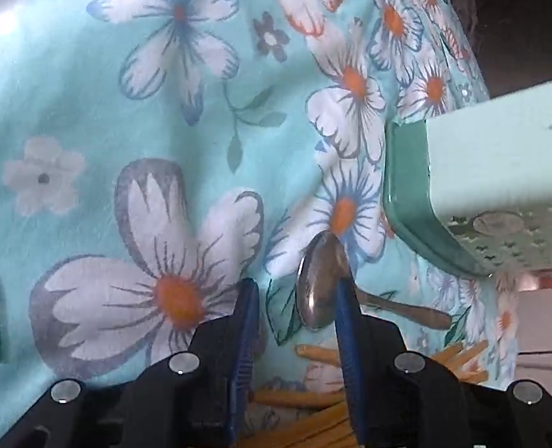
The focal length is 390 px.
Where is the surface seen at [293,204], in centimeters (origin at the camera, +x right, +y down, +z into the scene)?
(0.6, -0.6, 12.8)

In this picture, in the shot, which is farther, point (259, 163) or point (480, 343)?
point (480, 343)

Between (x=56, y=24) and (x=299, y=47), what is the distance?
0.085m

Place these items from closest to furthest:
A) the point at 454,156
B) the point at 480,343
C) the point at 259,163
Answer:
the point at 259,163
the point at 454,156
the point at 480,343

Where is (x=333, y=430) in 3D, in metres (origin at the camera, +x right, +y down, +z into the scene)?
(0.020, 0.075, 0.126)

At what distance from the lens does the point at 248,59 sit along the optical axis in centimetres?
11.1

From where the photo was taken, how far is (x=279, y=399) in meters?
0.120

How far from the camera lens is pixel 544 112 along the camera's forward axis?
13.4 cm

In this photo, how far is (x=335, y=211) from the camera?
14.4cm

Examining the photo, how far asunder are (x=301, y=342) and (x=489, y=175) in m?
0.104

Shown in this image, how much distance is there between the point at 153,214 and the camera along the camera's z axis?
91mm

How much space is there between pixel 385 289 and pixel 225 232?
0.096 metres

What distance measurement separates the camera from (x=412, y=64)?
20.9 centimetres

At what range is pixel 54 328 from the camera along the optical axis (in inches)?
2.81

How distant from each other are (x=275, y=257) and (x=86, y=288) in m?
0.060

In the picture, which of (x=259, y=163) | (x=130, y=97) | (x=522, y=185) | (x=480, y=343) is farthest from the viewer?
(x=480, y=343)

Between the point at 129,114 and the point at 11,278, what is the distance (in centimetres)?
4.6

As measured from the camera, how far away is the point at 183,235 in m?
0.097

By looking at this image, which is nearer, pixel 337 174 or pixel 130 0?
pixel 130 0

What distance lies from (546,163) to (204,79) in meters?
0.134

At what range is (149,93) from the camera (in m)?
0.089

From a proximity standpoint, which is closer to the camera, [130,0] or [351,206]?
[130,0]

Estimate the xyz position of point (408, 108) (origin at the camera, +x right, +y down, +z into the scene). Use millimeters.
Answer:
(74, -64, 204)
